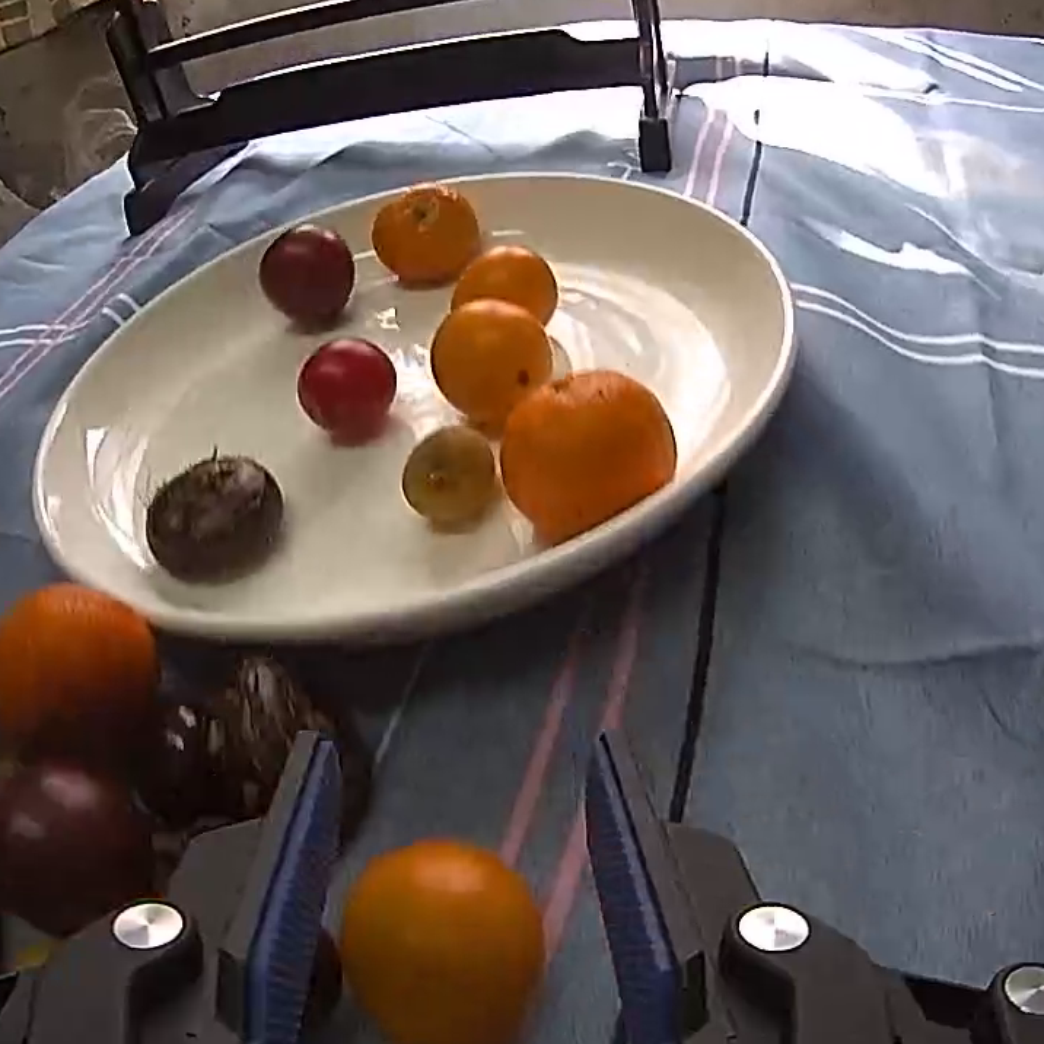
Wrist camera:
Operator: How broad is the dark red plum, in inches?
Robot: 1.5 in
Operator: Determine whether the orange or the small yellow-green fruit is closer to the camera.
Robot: The orange
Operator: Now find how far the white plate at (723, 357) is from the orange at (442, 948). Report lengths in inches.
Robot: 8.0 in
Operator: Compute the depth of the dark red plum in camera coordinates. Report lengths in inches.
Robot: 13.6 in
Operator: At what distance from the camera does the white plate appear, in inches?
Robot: 10.8 in
